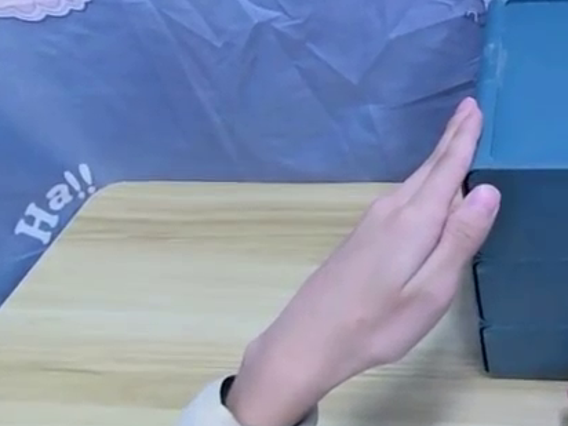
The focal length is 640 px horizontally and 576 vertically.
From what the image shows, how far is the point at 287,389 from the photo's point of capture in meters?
0.282

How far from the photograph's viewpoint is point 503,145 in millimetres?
314

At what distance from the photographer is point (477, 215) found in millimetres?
277

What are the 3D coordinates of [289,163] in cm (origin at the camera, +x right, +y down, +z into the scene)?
(0.7, -5.4, 64.6)

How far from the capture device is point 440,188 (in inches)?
11.30

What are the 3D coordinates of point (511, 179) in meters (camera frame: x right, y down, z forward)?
(0.108, -0.018, 0.295)

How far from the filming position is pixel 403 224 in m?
0.280

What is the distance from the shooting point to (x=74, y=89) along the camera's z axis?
0.636 meters

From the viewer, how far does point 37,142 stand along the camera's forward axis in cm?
66.7

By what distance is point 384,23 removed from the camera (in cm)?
51.1

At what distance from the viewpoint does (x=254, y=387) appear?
29.0cm

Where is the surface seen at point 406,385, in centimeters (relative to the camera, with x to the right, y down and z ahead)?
(8.8, 14.1, 46.3)
